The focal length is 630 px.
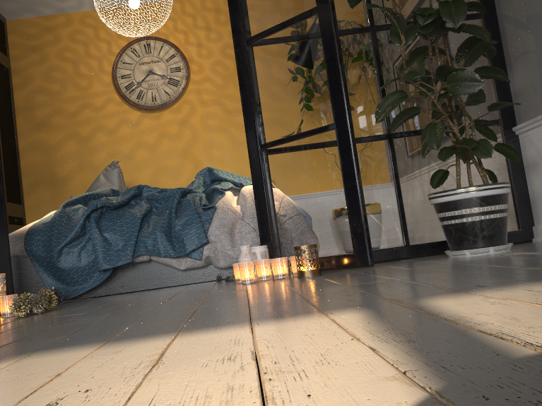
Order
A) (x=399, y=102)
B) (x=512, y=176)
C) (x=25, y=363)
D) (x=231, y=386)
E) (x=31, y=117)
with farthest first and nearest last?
(x=31, y=117) → (x=512, y=176) → (x=399, y=102) → (x=25, y=363) → (x=231, y=386)

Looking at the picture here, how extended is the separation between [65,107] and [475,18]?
3.94 m

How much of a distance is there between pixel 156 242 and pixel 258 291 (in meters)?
1.35

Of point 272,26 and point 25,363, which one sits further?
point 272,26

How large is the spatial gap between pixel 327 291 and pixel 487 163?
5.70ft

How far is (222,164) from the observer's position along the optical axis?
5.87 m

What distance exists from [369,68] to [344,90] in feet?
1.80

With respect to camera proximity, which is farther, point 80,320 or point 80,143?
point 80,143

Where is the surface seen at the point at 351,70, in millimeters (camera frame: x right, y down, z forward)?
(421, -692, 3264)

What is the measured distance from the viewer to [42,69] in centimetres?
585

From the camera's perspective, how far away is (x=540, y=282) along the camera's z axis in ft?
4.52

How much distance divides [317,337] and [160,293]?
2.17 m

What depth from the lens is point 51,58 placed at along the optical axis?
5.86 metres

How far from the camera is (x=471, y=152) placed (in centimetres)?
281

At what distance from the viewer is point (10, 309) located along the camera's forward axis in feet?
8.52

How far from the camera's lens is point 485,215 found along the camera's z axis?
269cm

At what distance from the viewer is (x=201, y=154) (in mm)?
5860

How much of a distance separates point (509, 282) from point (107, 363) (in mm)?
931

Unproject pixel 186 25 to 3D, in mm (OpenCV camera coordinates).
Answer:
(-816, -1713, 5947)

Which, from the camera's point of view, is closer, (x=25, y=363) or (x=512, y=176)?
(x=25, y=363)

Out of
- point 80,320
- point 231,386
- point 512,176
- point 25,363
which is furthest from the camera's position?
point 512,176

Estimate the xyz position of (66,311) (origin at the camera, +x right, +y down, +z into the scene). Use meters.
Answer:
(-0.87, 0.46, 2.64)

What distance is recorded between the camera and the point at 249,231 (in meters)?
3.52
